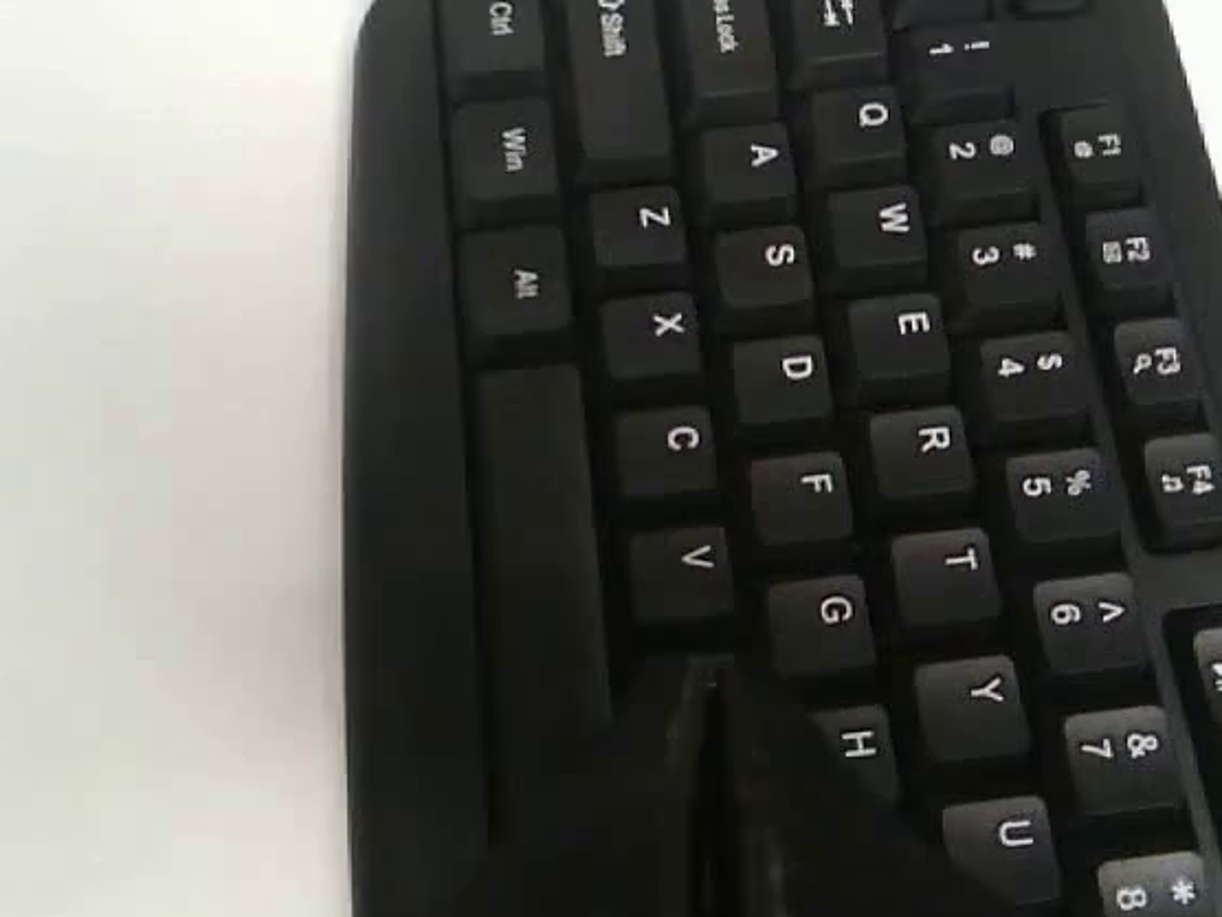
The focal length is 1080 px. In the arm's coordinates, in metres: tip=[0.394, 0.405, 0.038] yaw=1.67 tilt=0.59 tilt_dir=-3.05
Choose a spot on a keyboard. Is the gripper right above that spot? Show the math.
Keyboard: pixel (814, 335)
Where the gripper would land: (701, 777)
Gap right in the image ≈ 0.017 m
Gap up in the image ≈ 0.068 m
Image right, in the arm's axes = (cos(yaw), sin(yaw)) = (cos(1.67), sin(1.67)) = (-0.099, 0.995)
Image up, in the arm's axes = (-sin(yaw), cos(yaw)) = (-0.995, -0.099)
Move = gap right · image right + gap up · image up = 0.017 · (-0.099, 0.995) + 0.068 · (-0.995, -0.099) = (-0.069, 0.010) m
Target = tip + move = (0.394, 0.405) + (-0.069, 0.010) = (0.325, 0.415) m
Distance to move = √((-0.069)² + 0.010²) = 0.070 m
Lined up (within 0.02 m)? 0.070 ≥ 0.02, so no
